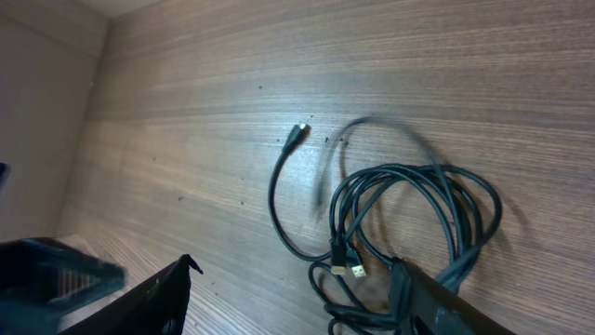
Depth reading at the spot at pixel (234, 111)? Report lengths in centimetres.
46.3

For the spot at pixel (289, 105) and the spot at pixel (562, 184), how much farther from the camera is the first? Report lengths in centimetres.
16.8

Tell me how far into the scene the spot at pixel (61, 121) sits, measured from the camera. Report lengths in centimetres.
74.6

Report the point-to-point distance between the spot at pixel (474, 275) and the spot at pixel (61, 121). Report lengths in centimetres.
90.8

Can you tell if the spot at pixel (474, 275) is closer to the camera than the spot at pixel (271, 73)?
yes

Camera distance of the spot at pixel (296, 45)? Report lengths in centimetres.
41.6

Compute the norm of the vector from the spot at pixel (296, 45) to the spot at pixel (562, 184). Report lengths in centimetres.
33.1

